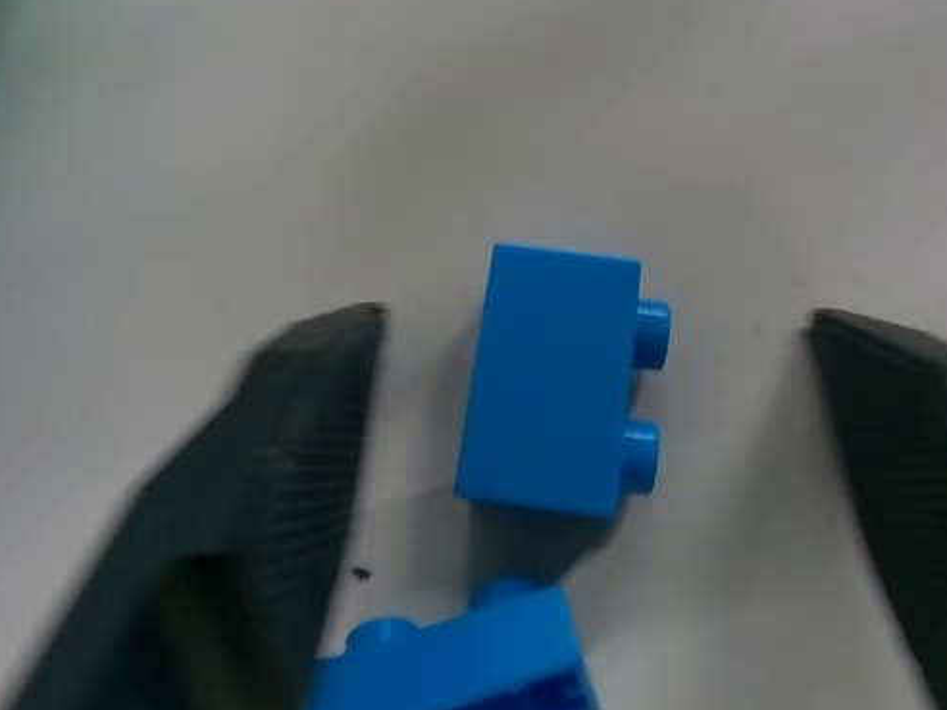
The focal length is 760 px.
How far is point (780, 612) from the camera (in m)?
0.093
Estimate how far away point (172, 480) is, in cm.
6.5
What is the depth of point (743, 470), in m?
0.100
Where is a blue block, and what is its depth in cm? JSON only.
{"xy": [555, 441], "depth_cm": 9.1}
